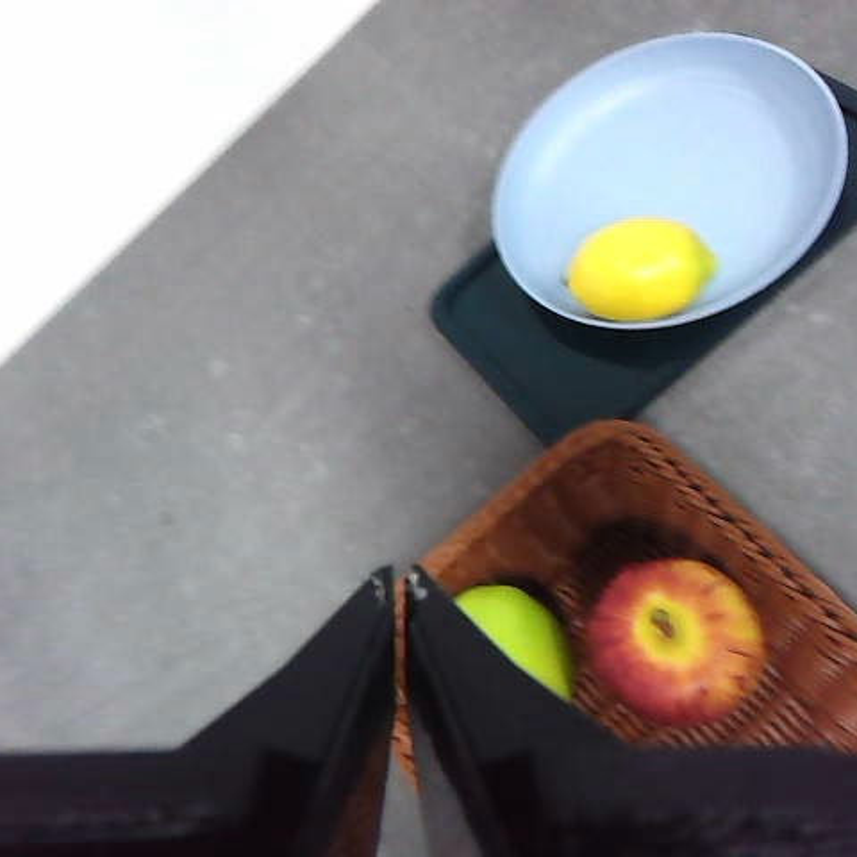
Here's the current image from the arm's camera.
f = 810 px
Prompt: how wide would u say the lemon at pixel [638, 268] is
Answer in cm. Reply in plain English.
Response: Approximately 7.9 centimetres.

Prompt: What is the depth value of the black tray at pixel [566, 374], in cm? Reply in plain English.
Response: It's 50.1 centimetres away.

